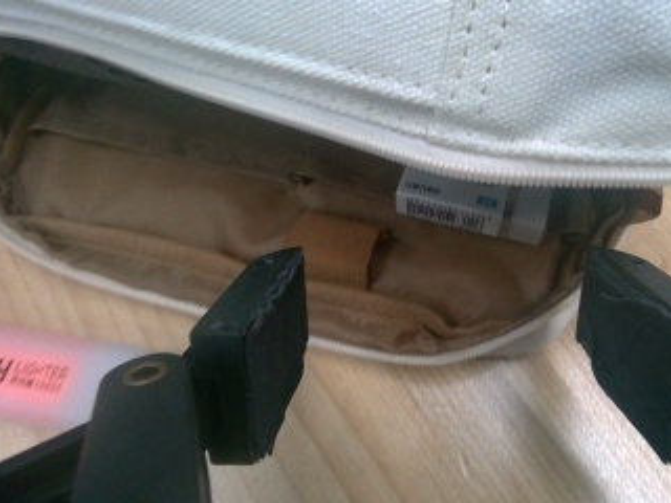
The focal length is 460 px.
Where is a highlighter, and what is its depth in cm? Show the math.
Position in the image: (11, 378)
Edge pixels: (37, 424), (51, 333)
Apparent span = sqrt((51 - 37)**2 + (424 - 333)**2) = 92 px
Physical span ~ 2.5 cm
Depth = focal length * physical span / apparent span = 460 * 2.5 / 92 = 12.5 cm
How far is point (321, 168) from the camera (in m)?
0.15
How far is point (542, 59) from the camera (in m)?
0.07
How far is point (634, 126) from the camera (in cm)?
7.3
